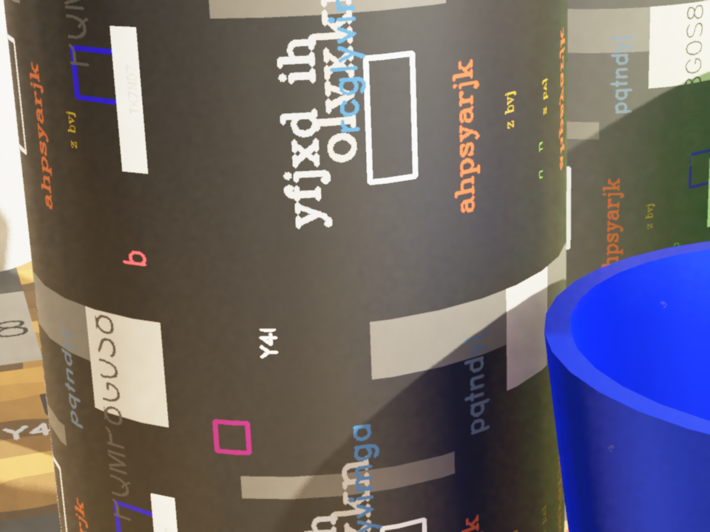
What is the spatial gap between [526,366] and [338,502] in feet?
0.103

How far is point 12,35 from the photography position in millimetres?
197

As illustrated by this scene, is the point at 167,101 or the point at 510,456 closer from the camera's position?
the point at 167,101

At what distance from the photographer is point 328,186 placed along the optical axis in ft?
0.593

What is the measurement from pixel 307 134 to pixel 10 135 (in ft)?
1.110

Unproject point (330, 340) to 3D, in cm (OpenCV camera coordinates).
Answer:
(-0.3, 0.9, 18.7)

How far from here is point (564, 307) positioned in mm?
188

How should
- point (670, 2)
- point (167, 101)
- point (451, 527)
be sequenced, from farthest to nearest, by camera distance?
point (670, 2)
point (451, 527)
point (167, 101)

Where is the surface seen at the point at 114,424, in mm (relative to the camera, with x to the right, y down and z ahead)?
(-31, 20, 199)

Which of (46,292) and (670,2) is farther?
(670,2)

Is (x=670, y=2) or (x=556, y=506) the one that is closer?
(x=556, y=506)

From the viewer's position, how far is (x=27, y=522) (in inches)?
13.48

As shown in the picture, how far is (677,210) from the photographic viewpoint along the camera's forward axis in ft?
1.342

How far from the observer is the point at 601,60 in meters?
0.393

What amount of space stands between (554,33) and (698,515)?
0.069 m

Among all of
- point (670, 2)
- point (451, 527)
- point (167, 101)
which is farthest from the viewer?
point (670, 2)

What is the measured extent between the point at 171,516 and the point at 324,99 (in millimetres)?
59

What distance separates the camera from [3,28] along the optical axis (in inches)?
19.04

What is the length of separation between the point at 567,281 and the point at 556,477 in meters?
0.199

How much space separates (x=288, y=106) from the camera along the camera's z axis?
0.178m

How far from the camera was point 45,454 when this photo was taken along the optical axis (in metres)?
0.376

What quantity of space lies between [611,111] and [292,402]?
228 millimetres

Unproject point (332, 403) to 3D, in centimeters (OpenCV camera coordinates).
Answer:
(-0.3, 1.7, 19.0)
